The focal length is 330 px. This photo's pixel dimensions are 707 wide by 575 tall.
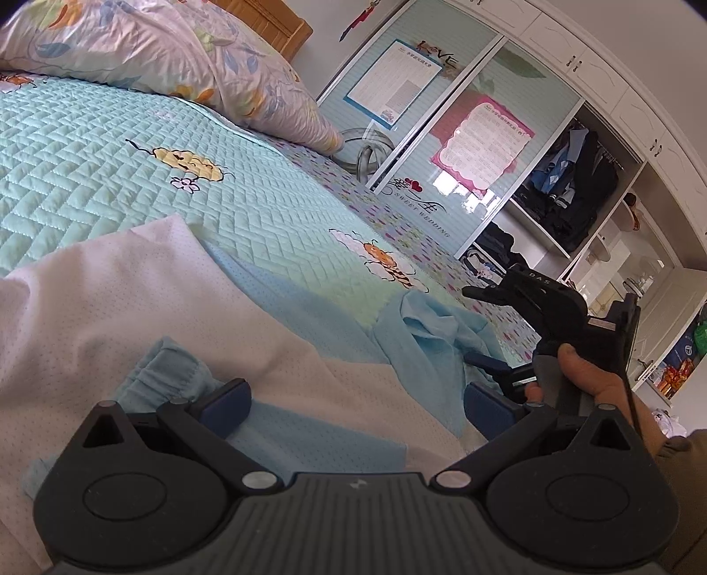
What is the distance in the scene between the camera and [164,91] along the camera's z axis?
1.477ft

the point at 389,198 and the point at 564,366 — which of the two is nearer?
the point at 564,366

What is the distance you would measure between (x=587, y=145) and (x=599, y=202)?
0.42m

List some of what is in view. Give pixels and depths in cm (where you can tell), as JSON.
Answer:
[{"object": "crumpled blue collar", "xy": [424, 327]}, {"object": "bed", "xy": [88, 146]}, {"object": "blue trimmed sleeve", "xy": [168, 376], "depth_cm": 10.4}, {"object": "white garment", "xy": [110, 300], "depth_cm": 11.8}]

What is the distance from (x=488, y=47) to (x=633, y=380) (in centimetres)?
270.7

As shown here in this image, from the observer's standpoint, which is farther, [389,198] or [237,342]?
[389,198]

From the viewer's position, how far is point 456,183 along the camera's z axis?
2008mm

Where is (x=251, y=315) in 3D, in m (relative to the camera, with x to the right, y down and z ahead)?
(-0.059, 0.005, 0.179)

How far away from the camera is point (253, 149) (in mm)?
560

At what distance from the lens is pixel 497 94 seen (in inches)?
68.89

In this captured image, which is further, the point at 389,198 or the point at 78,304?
the point at 389,198

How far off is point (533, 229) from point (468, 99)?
102.2 cm

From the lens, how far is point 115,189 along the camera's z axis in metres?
0.19

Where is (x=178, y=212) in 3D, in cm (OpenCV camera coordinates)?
(-14.0, -7.3, 22.6)

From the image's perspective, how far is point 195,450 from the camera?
0.07 metres

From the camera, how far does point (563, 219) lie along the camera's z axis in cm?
193.6

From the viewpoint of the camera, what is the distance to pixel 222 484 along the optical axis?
0.06 meters

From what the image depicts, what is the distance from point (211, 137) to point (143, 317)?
17.26 inches
